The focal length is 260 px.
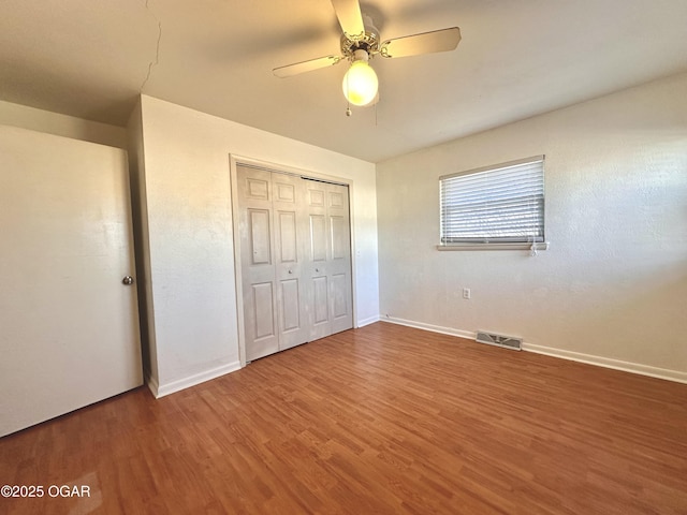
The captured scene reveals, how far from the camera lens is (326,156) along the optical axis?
3.43 meters

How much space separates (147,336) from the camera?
7.86 feet

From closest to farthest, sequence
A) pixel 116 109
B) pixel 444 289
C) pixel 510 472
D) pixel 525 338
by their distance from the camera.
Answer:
pixel 510 472 < pixel 116 109 < pixel 525 338 < pixel 444 289

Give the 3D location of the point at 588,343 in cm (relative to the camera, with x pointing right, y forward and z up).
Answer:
(232, 249, -82)

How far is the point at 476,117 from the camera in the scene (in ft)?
8.67

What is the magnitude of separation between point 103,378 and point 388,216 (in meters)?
3.56

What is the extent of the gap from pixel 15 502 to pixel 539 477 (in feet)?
8.42

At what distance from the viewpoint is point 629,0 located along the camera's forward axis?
1.36 metres

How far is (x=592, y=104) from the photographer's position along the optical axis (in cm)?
238

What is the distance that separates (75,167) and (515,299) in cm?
415

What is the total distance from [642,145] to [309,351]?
361 centimetres

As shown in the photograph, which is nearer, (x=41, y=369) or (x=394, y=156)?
(x=41, y=369)

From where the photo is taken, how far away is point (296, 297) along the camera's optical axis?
317cm

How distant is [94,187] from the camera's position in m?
2.05

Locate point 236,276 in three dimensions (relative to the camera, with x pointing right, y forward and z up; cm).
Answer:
(-106, 261, -19)

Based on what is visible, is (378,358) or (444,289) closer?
(378,358)

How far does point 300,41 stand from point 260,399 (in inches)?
99.1

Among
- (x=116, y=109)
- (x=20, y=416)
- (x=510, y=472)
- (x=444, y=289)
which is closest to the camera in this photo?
(x=510, y=472)

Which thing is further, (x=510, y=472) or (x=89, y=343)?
(x=89, y=343)

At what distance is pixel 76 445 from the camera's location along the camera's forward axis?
5.39 ft

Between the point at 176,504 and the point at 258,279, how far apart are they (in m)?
1.84

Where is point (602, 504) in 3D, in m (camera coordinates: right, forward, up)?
(1.16, 1.18, -1.11)

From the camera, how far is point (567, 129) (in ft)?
8.23
